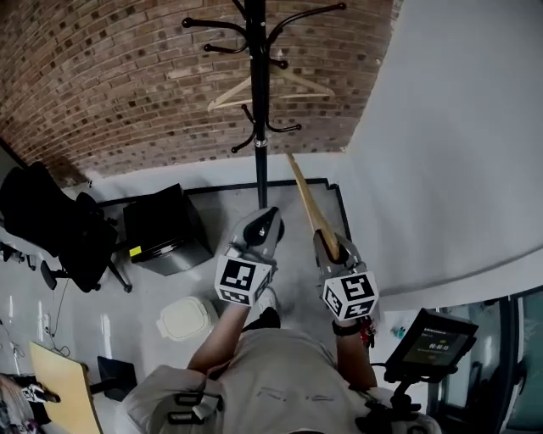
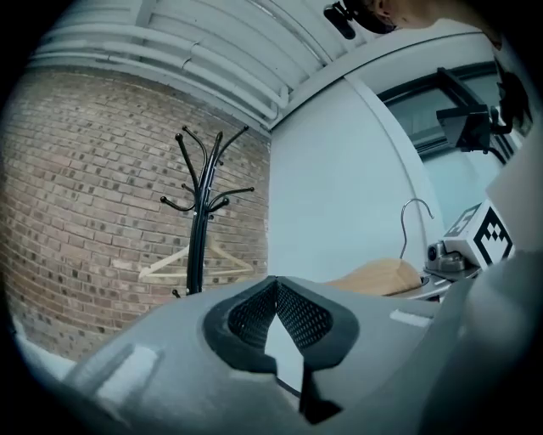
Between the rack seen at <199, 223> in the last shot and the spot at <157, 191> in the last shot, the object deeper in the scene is the spot at <157, 191> in the last shot.
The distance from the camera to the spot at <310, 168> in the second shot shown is 898 mm.
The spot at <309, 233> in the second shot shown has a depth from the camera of 801 mm.
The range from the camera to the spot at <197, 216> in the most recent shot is 375 mm.
